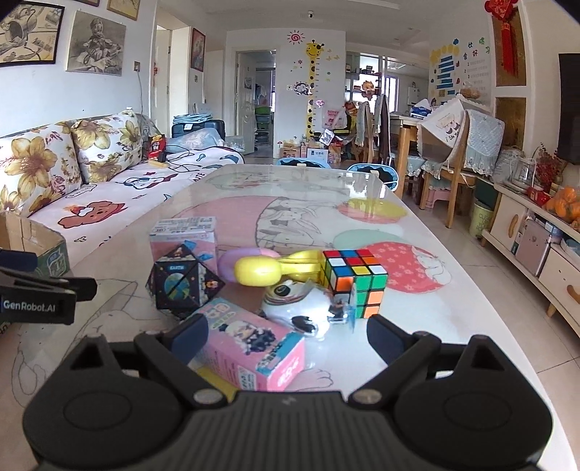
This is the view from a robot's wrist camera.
Query: Tell me if the spot at (294,94) is beyond 7 meters from the camera. (Y/N)
Result: N
Query: Estimate how far from the lens the pink box at (254,344) is. Tell me briefly.
Result: Somewhere near 0.16 meters.
Query: Please tell me the depth of the spot at (356,26) as seen from the camera. Tell me briefly.
Result: I'd estimate 2.66 meters.
Query: I want to know how far the pink box at (254,344) is from the white toy at (301,308). Tell me briefly.
Result: Roughly 0.05 meters in a straight line.
